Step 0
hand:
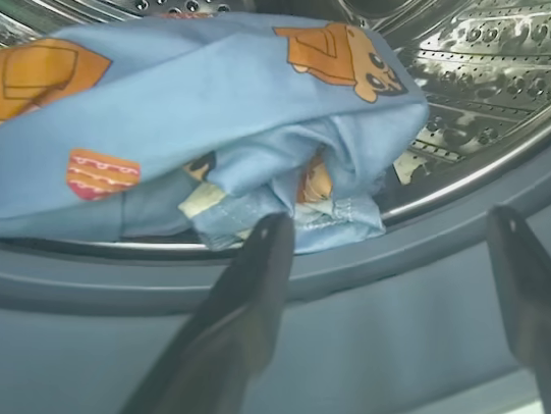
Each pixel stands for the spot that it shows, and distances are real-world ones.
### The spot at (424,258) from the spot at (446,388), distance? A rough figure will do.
I get 47 mm.

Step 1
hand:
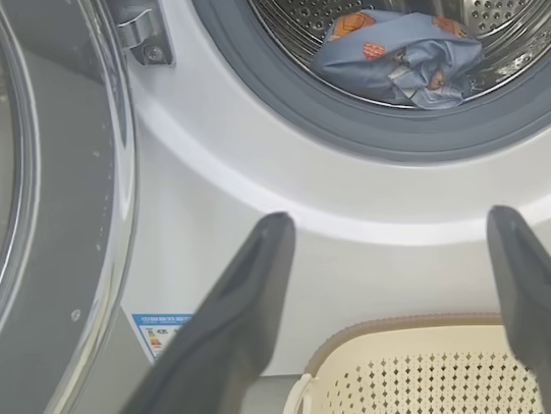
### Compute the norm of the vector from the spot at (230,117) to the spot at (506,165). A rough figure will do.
Close to 249 mm.

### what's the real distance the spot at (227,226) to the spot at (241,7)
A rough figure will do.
Best guess: 209 mm.

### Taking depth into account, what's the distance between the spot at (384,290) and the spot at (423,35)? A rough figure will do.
Straight line: 262 mm.

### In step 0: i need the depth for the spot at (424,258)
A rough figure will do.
178 mm, roughly.

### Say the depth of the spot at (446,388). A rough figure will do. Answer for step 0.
It's about 150 mm away.

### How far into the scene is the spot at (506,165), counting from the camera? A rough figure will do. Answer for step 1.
Depth: 409 mm.

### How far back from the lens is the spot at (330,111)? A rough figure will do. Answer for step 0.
It's 165 mm away.

